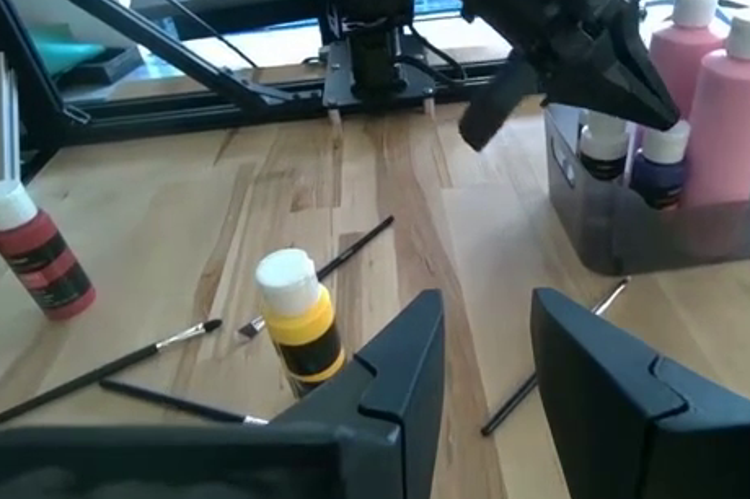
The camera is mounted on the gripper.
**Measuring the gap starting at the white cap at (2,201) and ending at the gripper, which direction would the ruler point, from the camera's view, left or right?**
Right.

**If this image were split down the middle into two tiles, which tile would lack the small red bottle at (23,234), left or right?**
Right.

